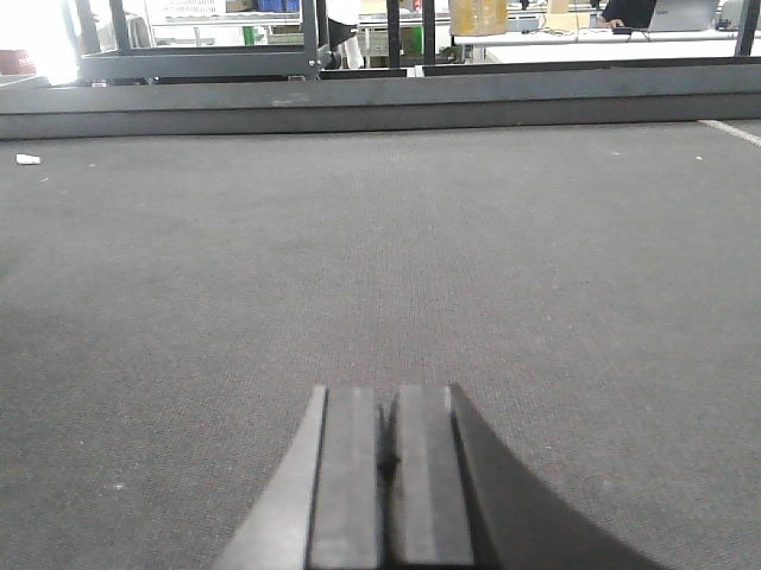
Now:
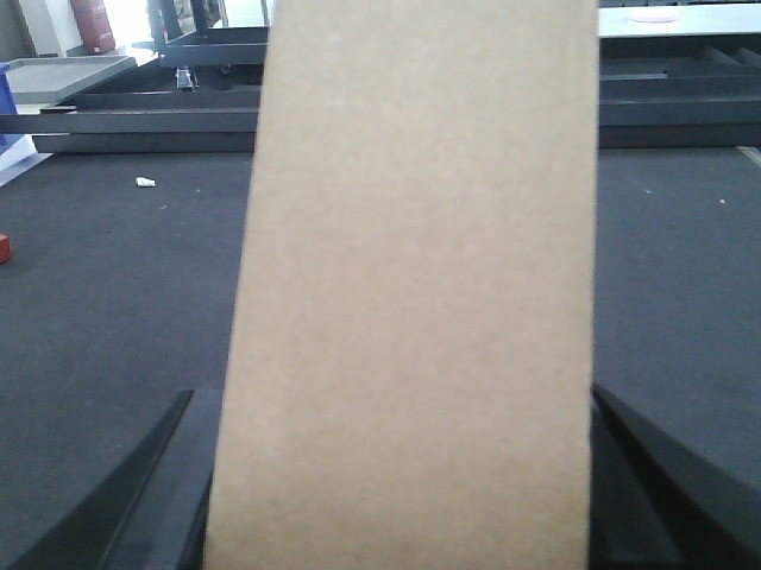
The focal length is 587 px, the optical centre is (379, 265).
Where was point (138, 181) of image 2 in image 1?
[19, 158]
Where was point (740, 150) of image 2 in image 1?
[702, 122]
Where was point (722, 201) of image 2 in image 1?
[698, 157]
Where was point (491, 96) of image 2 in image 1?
out of view
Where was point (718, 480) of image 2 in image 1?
on the gripper
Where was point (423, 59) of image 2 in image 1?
out of view
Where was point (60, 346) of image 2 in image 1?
out of view
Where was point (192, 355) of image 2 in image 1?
[41, 312]
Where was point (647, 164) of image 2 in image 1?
[609, 134]
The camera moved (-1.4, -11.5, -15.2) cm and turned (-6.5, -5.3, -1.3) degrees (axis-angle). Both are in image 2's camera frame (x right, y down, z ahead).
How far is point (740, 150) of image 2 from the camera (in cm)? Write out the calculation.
In image 1: (702, 122)
Lens distortion: small
Corrected for the turn = (702, 122) rotated by (6.5, 5.3, 1.3) degrees = (795, 47)
Shift in y = 47 − 150 = -103 px
Pixels from centre = 47 − 265 = -218 px
Depth = (focal length × move down − pixels from centre × move ahead) / shift = (587 × (-11.5) − (-218) × (-15.2)) / (-103) = (-6750.5 − 3313.6) / (-103) = -10064.1 / (-103) = 97.7 cm
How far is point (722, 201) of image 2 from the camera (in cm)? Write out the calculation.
In image 1: (698, 157)
Lens distortion: small
Corrected for the turn = (698, 157) rotated by (6.5, 5.3, 1.3) degrees = (786, 86)
Shift in y = 86 − 201 = -115 px
Pixels from centre = 86 − 265 = -179 px
Depth = (focal length × move down − pixels from centre × move ahead) / shift = (587 × (-11.5) − (-179) × (-15.2)) / (-115) = (-6750.5 − 2720.8) / (-115) = -9471.3 / (-115) = 82.4 cm
